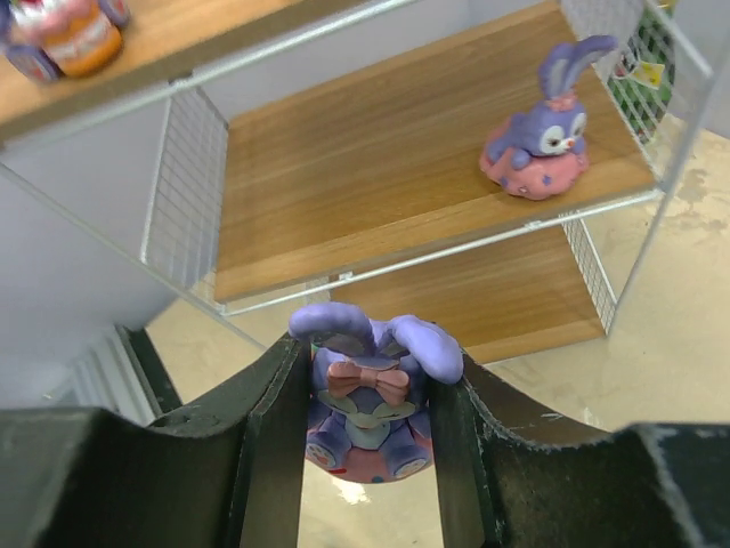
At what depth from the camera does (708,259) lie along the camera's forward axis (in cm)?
46.4

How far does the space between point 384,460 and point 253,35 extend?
142 millimetres

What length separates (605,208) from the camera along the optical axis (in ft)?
0.860

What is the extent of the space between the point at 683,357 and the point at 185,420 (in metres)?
0.491

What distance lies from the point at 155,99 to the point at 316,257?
15.3 centimetres

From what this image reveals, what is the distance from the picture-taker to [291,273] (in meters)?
0.302

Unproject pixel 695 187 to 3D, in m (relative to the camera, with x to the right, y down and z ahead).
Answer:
(0.364, -0.106, 0.503)

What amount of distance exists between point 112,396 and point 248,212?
438mm

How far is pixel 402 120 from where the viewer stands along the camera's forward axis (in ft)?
1.098

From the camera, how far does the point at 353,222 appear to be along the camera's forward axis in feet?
1.002

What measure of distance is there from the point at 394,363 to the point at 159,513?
8.2cm

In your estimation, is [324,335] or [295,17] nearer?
[324,335]

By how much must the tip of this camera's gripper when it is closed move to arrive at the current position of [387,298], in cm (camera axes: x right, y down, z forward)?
(1.7, 0.3, 39.6)

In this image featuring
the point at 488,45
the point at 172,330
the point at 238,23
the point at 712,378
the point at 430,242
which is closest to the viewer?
the point at 238,23

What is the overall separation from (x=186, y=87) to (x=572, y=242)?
0.452 metres

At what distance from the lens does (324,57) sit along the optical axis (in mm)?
531

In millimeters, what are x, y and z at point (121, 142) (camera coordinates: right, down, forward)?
(-294, -162, 517)

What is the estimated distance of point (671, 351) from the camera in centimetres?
43.6

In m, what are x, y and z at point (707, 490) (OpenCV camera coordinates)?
(0.023, 0.014, 0.030)

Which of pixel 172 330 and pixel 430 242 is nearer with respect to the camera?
pixel 430 242

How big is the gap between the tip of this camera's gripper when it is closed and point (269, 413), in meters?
0.074

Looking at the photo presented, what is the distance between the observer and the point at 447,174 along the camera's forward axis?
0.979 feet

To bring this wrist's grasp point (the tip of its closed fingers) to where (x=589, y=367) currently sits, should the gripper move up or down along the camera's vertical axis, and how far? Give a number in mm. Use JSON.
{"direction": "down", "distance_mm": 69}

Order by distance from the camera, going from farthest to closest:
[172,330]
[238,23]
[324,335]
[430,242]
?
[172,330]
[430,242]
[238,23]
[324,335]

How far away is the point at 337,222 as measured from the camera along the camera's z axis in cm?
31.0

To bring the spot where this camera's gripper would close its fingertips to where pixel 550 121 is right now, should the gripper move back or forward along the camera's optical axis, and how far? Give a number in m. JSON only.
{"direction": "forward", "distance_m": 0.076}
